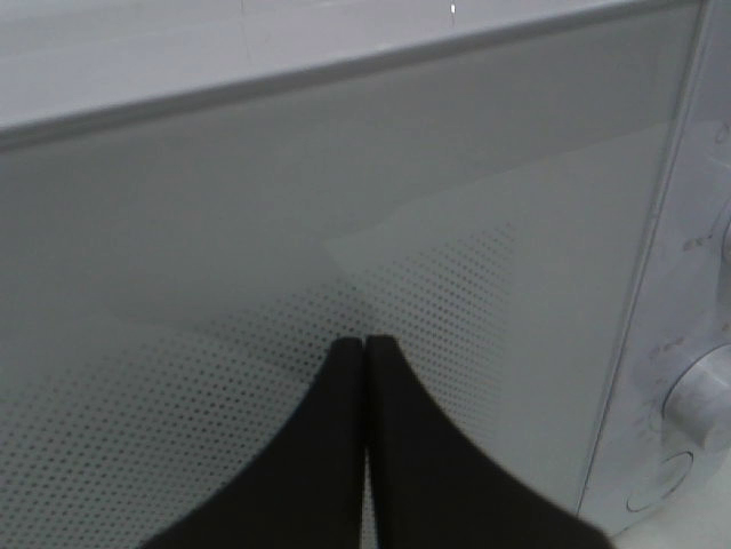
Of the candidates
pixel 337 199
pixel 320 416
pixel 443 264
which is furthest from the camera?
pixel 443 264

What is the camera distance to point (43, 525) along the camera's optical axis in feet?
0.359

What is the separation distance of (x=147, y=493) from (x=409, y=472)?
0.235ft

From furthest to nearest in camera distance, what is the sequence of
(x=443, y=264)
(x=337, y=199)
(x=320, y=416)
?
(x=443, y=264)
(x=337, y=199)
(x=320, y=416)

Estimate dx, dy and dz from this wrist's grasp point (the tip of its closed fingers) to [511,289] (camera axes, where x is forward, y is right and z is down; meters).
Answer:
(0.025, 0.038, -0.021)

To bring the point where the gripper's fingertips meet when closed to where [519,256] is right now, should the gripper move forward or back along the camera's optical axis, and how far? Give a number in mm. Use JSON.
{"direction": "forward", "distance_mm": 20}

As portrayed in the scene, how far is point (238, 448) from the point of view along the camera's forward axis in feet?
0.406

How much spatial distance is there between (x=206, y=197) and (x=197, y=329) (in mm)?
26

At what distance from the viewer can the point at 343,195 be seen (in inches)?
4.27

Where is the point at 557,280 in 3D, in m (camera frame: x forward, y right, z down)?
(0.154, 0.053, 0.008)

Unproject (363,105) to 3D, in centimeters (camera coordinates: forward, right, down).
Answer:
(10.3, 0.0, -2.6)

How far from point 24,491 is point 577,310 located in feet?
0.462

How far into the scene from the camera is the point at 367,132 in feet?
0.345

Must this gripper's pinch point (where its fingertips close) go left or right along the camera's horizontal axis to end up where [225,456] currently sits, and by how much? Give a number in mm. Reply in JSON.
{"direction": "left", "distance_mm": 30}

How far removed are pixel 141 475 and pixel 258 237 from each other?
55mm

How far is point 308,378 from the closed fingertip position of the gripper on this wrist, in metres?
0.013

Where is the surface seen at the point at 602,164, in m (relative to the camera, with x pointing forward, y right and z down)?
(0.140, 0.059, -0.021)

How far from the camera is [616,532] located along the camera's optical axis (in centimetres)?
26.7

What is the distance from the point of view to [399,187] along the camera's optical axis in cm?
11.4

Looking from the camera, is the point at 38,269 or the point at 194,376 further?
the point at 194,376

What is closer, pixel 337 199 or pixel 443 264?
pixel 337 199

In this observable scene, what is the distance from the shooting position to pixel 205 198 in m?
0.097

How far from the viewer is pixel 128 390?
105 millimetres

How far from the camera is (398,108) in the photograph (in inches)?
4.18

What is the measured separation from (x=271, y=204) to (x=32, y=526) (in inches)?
3.03

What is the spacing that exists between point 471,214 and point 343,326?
1.50 inches

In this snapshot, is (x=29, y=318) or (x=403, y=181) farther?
(x=403, y=181)
